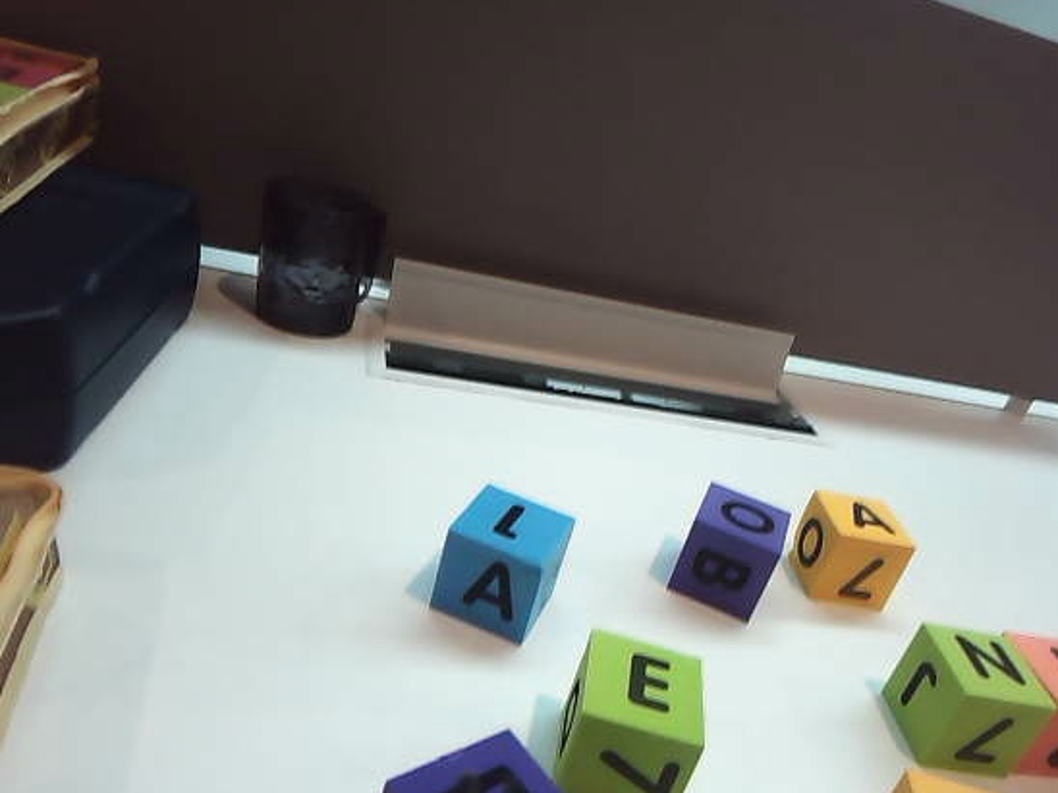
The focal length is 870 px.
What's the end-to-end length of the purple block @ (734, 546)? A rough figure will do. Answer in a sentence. The true length of the purple block @ (734, 546), not its pixel size, is 7 cm.
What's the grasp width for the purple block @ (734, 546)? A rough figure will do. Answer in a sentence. The true width of the purple block @ (734, 546) is 5 cm.
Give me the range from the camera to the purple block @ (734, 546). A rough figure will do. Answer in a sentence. The purple block @ (734, 546) appears at a camera distance of 48 cm.
